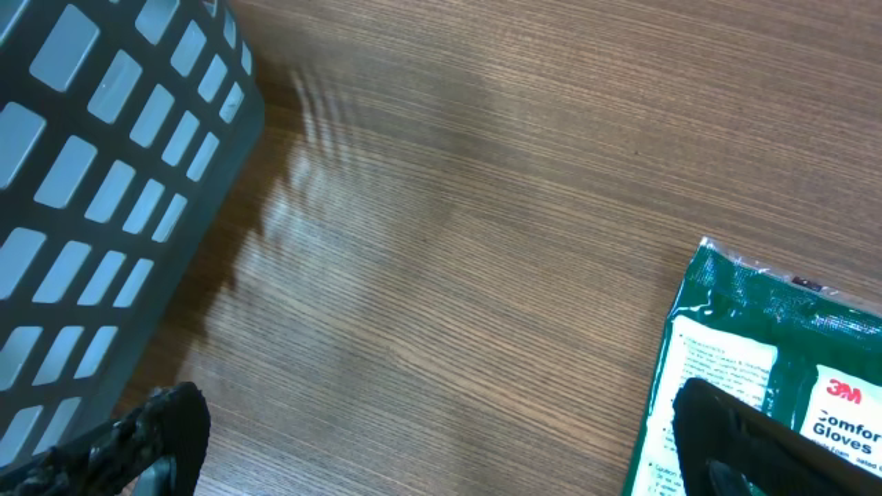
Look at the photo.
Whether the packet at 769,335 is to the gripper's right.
Yes.

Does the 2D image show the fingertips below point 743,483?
No.

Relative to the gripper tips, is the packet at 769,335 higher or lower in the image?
Higher.

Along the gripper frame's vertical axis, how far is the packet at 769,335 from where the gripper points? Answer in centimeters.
7.2 cm down.

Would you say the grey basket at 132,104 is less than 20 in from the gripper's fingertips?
Yes.

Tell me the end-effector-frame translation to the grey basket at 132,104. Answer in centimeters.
12.6 cm to the left, 4.6 cm up, 11.7 cm forward.

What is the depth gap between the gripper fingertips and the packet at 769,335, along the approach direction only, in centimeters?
12.0 cm.

